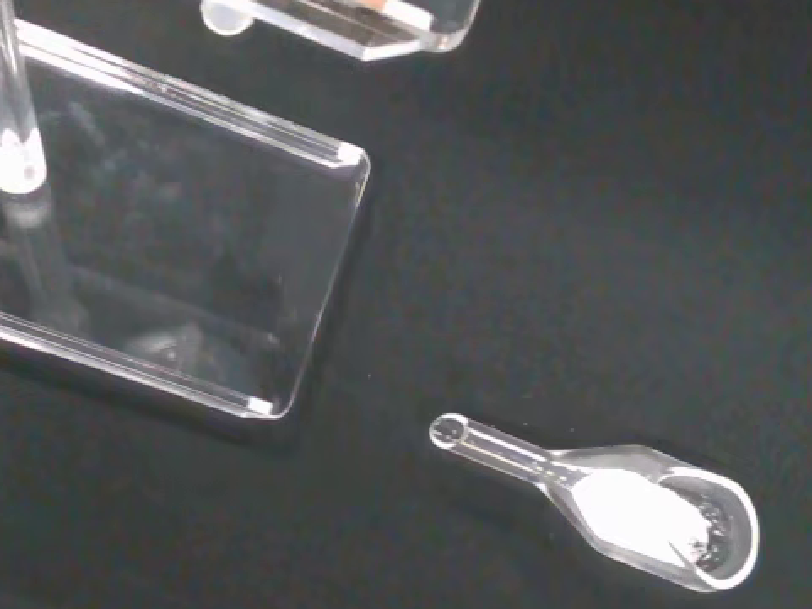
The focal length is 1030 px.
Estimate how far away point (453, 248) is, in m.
0.34
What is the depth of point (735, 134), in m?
0.38
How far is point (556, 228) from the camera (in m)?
0.35
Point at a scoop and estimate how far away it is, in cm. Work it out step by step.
Location: (610, 503)
Opposite edges: (431, 423), (758, 554)
Apparent span = sqrt((758 - 431)^2 + (554 - 423)^2) = 352 px
Actual span: about 10.8 cm
Distance = focal length * actual span / apparent span = 1030 * 10.8 / 352 = 31.6 cm
